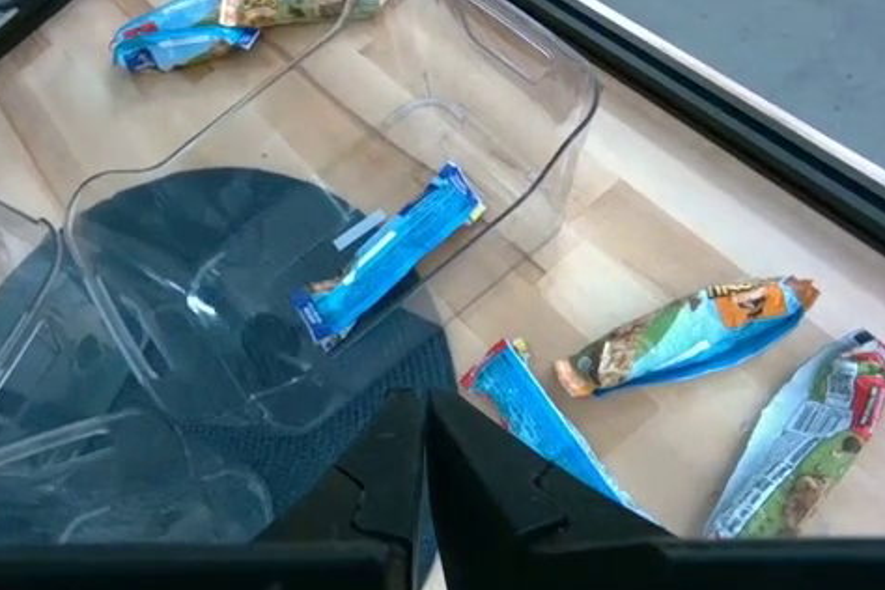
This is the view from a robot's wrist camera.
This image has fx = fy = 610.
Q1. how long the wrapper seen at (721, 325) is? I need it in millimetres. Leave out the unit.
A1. 130

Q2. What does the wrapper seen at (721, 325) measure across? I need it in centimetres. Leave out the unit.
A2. 3.9

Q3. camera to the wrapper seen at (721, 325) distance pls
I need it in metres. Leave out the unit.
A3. 0.307

